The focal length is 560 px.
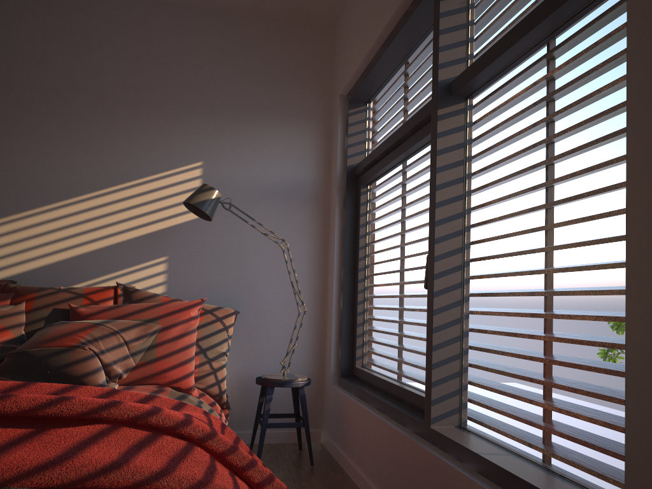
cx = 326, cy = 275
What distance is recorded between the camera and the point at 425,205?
268cm

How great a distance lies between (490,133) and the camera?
209 cm

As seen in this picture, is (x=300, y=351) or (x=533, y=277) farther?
(x=300, y=351)

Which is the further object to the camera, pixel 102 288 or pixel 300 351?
pixel 300 351

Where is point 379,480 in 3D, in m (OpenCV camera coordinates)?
(0.25, 0.95, 2.63)

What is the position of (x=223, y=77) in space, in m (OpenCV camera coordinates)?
(-0.69, -1.34, 3.82)

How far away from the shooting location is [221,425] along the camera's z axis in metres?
2.13

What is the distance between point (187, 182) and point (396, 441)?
2.23 metres

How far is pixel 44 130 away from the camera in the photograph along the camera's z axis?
3.56 metres

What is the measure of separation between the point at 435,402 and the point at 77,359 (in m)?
1.57

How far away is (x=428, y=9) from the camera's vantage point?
2564 mm

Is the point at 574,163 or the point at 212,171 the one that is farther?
the point at 212,171

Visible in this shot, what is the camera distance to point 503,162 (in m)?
1.98

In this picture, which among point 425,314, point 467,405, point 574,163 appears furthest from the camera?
point 425,314

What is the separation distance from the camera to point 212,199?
10.5 ft

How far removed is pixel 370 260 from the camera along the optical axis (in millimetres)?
3533

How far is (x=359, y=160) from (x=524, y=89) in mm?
1923

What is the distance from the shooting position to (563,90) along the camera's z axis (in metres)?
1.67

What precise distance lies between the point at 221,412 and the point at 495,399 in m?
1.63

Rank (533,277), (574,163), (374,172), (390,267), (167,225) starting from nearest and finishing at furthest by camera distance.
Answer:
(574,163)
(533,277)
(390,267)
(374,172)
(167,225)

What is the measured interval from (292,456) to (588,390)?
7.58 ft

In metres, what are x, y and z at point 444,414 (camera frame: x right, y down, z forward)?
(0.47, 0.55, 2.22)

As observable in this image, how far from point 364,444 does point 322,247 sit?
4.90ft
